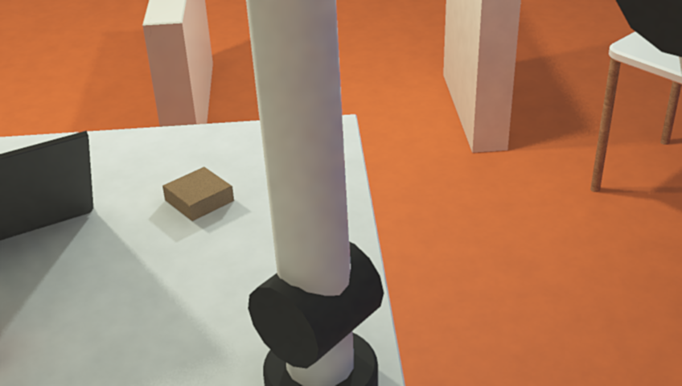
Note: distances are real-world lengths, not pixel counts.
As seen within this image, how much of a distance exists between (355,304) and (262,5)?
12.34 inches

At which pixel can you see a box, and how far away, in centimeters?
(198, 193), 120.7 centimeters

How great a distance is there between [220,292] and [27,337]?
0.742 feet

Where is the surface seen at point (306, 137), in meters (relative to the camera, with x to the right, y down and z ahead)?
(-0.029, -0.046, 0.734)

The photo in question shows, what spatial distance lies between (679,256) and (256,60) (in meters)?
1.940

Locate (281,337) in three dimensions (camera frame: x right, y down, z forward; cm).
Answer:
(-5.8, 13.9, 85.5)

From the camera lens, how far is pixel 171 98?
266.6cm

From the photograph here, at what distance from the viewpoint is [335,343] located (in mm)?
850

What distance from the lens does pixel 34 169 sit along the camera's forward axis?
3.511 feet

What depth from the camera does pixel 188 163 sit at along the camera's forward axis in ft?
4.330

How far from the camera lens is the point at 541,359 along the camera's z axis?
6.816 ft

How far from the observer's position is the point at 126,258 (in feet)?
3.730

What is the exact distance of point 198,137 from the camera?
4.530ft

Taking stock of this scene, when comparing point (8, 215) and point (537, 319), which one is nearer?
point (8, 215)

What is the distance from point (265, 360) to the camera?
0.933 metres

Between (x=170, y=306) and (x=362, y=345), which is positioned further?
(x=170, y=306)

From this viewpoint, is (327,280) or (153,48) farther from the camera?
(153,48)

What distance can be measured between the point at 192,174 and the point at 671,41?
2.877 feet
